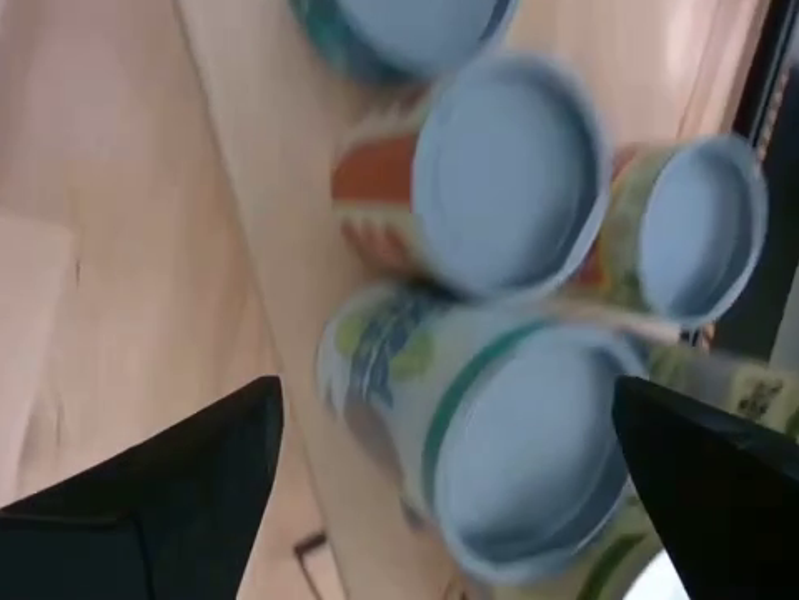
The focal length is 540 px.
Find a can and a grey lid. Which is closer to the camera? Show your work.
Can: at (470, 174), depth ~ 14.3 cm
Grey lid: at (706, 209), depth ~ 19.1 cm
Comparison: 14.3 < 19.1
Closer: can
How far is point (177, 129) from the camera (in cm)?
28.4
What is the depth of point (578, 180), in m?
0.156
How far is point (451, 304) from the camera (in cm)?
15.4
